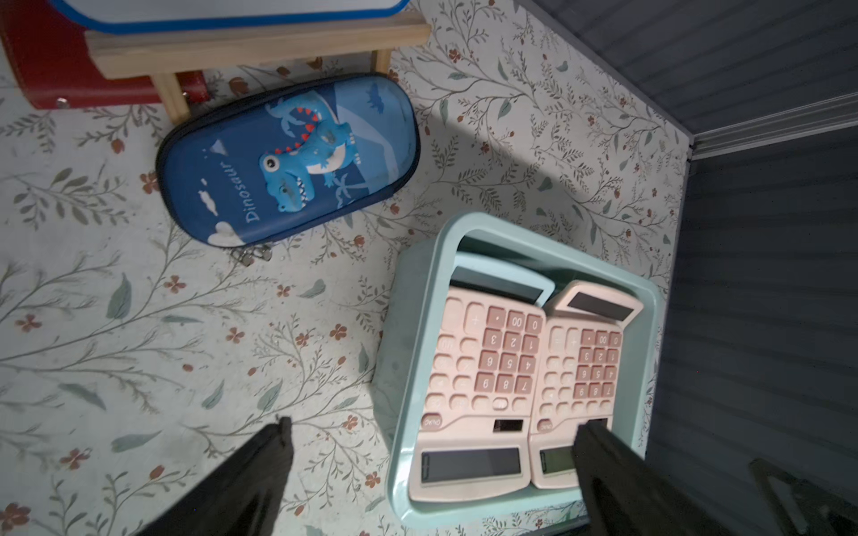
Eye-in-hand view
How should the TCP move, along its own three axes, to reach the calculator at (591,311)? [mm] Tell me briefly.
Move 167 mm right, 89 mm down and 194 mm forward.
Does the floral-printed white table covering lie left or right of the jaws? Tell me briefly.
Left, that's it.
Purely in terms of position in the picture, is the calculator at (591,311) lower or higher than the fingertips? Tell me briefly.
The calculator at (591,311) is higher in the picture.
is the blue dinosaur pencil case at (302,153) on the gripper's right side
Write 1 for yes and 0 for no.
0
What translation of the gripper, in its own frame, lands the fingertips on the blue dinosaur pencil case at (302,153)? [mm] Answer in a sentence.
The gripper should go 108 mm left, 53 mm up and 209 mm forward.
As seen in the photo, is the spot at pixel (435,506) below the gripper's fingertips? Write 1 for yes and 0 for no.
1.
